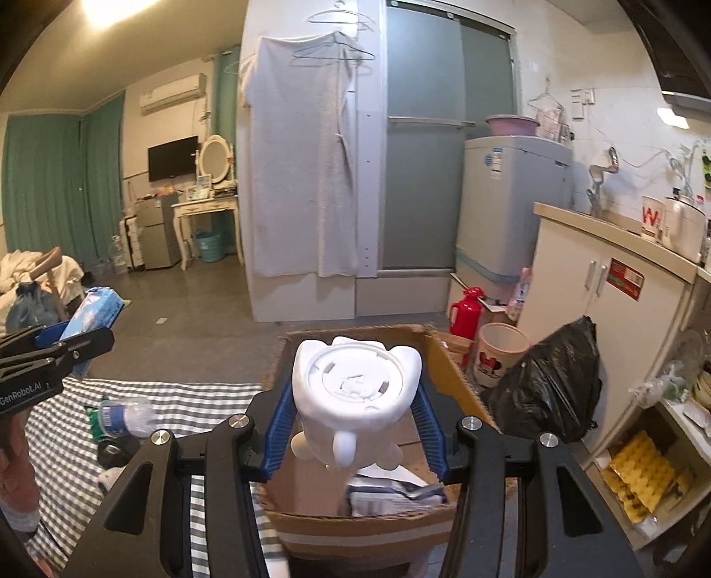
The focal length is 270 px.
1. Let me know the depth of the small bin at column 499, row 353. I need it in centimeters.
Approx. 97.9 centimeters.
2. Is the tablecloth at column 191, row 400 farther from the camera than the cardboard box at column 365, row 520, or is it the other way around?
The tablecloth.
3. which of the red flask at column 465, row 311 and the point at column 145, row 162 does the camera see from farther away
The point at column 145, row 162.
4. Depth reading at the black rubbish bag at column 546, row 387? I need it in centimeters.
Approx. 69.1 centimeters.
